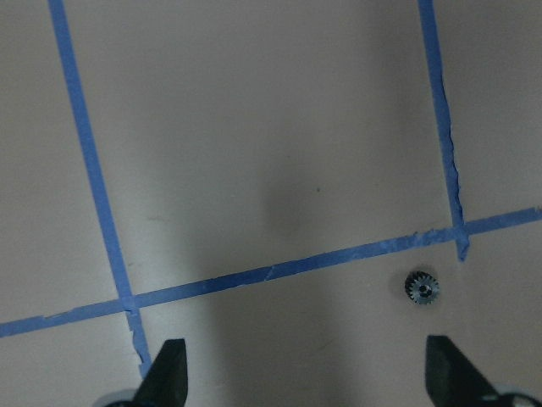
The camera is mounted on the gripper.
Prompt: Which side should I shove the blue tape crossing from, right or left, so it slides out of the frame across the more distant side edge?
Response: right

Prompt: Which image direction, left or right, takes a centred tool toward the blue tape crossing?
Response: right

